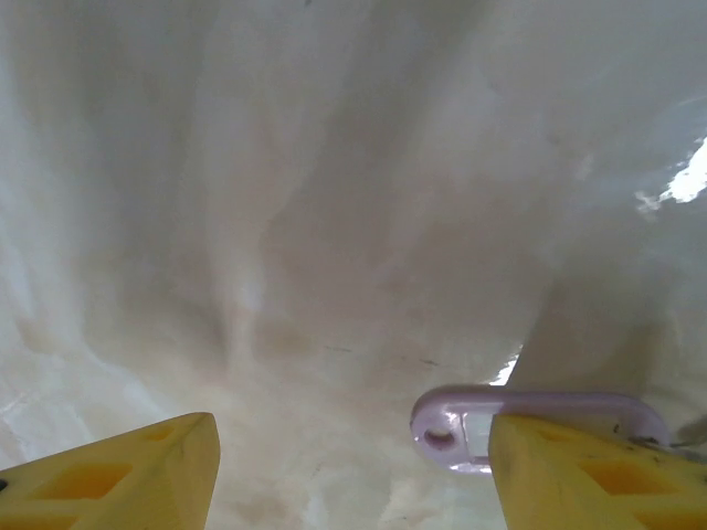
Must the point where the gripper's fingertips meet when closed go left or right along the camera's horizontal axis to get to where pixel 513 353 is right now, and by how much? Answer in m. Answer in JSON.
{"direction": "right", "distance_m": 0.030}

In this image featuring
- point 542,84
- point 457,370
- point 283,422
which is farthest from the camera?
point 283,422

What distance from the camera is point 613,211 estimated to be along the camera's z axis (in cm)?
6.6

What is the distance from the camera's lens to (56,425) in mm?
142

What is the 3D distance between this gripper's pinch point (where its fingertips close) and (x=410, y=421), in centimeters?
1.3

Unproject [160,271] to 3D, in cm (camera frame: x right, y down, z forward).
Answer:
(-4.4, 0.0, 9.8)

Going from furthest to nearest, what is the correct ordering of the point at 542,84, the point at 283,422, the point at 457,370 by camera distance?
the point at 283,422
the point at 457,370
the point at 542,84

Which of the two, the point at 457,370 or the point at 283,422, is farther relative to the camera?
the point at 283,422

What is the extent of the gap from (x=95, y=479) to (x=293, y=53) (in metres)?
0.077

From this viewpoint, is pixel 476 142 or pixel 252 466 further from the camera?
pixel 252 466

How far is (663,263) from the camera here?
6.8 centimetres

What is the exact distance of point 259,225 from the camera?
0.085 meters

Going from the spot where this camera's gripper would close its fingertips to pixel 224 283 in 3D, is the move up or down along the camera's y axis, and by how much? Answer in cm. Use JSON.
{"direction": "up", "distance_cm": 3.2}

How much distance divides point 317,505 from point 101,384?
0.071m

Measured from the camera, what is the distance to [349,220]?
7.9cm

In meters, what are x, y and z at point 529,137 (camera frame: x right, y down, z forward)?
(0.026, -0.020, 0.065)

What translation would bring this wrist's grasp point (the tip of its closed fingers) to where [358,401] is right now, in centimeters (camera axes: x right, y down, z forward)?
(0.0, -0.5, 0.6)

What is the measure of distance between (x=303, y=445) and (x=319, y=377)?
25 millimetres

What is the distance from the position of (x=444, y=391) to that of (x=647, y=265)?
0.044 metres

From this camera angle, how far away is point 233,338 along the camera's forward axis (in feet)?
0.332

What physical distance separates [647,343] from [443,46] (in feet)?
0.198

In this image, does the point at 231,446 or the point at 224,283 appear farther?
the point at 231,446

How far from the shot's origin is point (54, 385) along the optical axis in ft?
0.433

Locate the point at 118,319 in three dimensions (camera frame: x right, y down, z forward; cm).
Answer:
(-6.0, 1.3, 10.9)

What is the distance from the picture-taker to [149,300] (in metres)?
0.103

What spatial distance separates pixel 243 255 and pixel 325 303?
0.019 meters

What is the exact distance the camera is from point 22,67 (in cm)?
8.4
